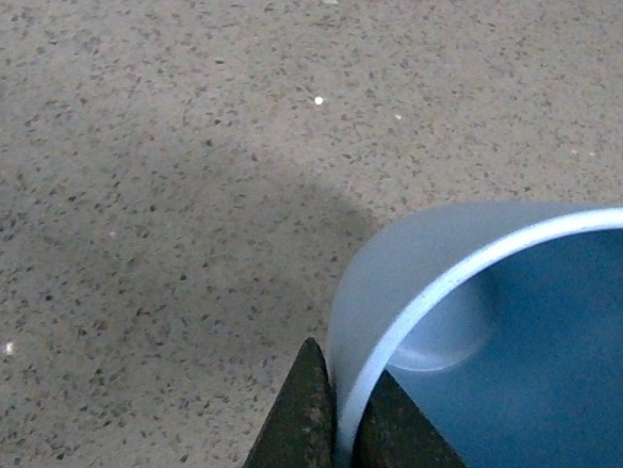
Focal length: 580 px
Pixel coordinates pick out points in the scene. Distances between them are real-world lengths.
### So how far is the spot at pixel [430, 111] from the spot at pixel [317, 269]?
3.8 inches

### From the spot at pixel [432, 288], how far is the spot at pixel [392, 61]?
8.3 inches

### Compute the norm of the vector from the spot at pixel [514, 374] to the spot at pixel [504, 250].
3.9 inches

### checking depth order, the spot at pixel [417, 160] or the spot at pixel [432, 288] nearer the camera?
the spot at pixel [432, 288]

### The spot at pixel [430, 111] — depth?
10.6 inches

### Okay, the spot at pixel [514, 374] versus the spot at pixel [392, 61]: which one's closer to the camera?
the spot at pixel [514, 374]

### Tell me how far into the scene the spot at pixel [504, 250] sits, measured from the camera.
2.9 inches

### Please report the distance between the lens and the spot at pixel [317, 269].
8.8 inches

